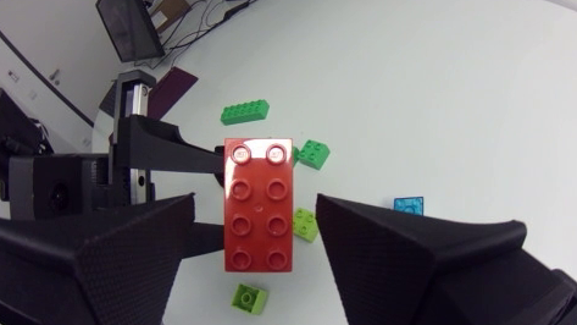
[request] Checking: how far is point <250, 214> from my camera right now in centimeters? Answer in JSON.
[reply] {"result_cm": 12.3}
[request] Along the viewing direction, how far away is point <115, 69> in centimeters? Answer in JSON.
[reply] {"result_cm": 225.7}
[request] So how far is point <443, 207> from point <211, 215> in centimeters? Answer in JSON.
[reply] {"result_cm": 32.6}
[request] How far is point <211, 215> from where the picture was taken in centimeters? Answer in JSON.
[reply] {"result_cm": 41.8}
[request] When you look at this picture and think about how far things are from the camera, which would you say is nearer, point <443, 207> or point <179, 170>? Answer in JSON.
[reply] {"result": "point <179, 170>"}
[request] How far would I have to move to get from point <229, 93> to point <250, 214> in a straight line in centimeters? Answer in JSON.
[reply] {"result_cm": 51.4}
